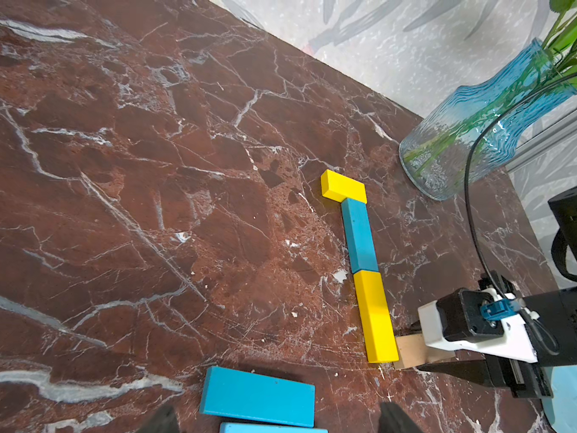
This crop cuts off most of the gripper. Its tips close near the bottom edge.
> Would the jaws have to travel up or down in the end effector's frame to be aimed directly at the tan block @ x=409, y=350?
down
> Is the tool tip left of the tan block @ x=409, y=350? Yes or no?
yes
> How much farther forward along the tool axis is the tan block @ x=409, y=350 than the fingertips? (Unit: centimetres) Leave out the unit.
16.3
